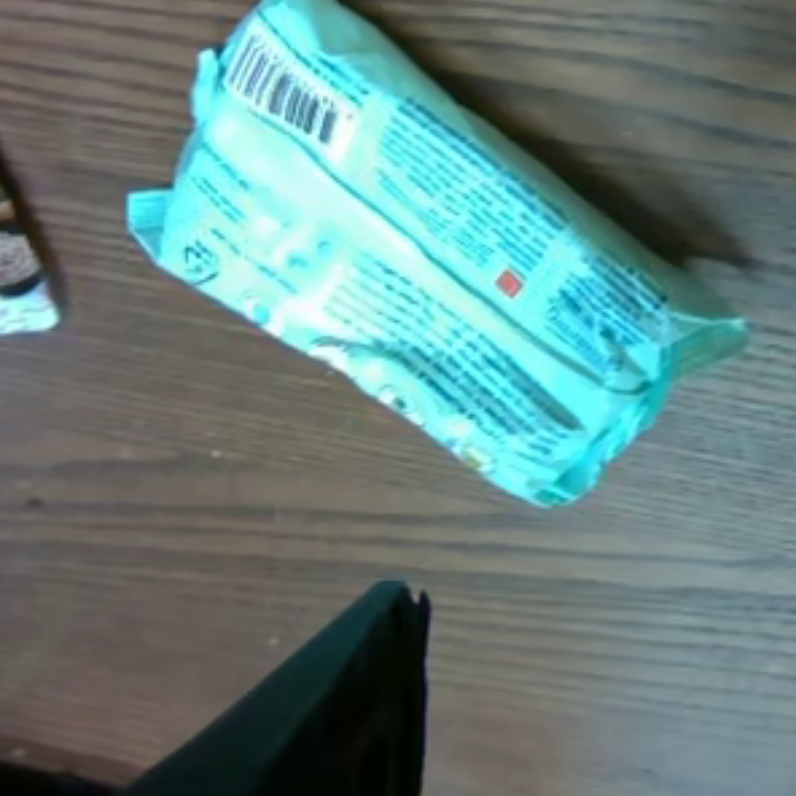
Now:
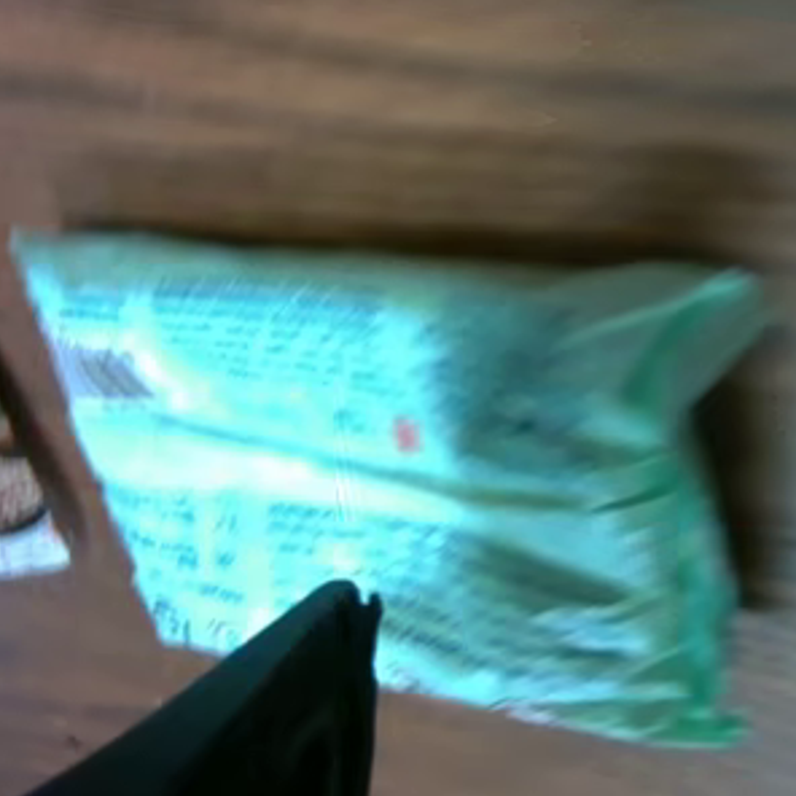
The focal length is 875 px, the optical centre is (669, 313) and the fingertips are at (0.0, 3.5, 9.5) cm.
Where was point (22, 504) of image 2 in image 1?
[23, 273]
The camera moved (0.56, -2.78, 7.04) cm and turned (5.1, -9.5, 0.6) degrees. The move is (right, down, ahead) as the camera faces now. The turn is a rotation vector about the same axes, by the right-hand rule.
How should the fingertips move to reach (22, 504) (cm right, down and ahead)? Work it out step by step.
Same point in image 1: (23, 273)
Lens distortion: small
Corrected for the turn = (23, 273) rotated by (-5.1, 9.5, -0.6) degrees = (224, 357)
Disparity in x = 224 - 22 = 202 px
Pixels from centre = 224 - 669 = -445 px
Depth = (focal length · move right - pixels from centre · move ahead) / disparity = (875 · 0.56 - (-445) · 7.04) / 202 = (490 - (-3132.8)) / 202 = 3622.8 / 202 = 17.9 cm
Right of the camera ≈ -13.4 cm
Down from the camera ≈ 4.0 cm
Offset = (right, down, depth) - fingertips = (-13.4, 4.0, 17.9) - (0.0, 3.5, 9.5) = (-13.4, 0.5, 8.4) cm
Is that point where the fingertips would close? no
